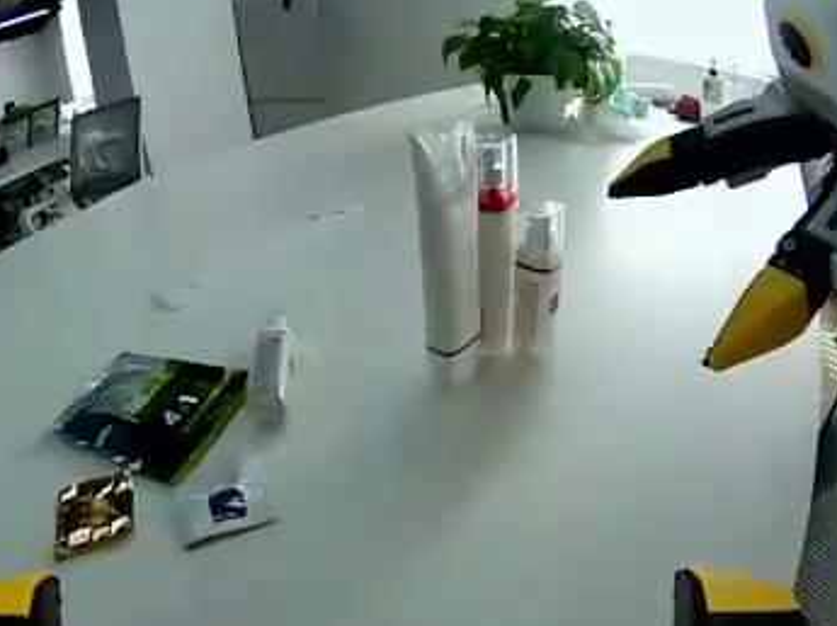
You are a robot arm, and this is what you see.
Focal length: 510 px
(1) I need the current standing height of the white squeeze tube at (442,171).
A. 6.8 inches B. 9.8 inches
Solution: A
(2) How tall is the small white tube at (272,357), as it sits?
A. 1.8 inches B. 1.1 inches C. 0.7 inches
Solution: B
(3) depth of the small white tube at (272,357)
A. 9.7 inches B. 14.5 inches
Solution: B
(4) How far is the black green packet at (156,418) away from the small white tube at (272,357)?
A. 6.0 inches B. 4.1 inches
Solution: B
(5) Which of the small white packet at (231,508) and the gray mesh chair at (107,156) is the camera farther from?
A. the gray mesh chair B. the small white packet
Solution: A
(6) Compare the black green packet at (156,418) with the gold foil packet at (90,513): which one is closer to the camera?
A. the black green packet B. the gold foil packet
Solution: B
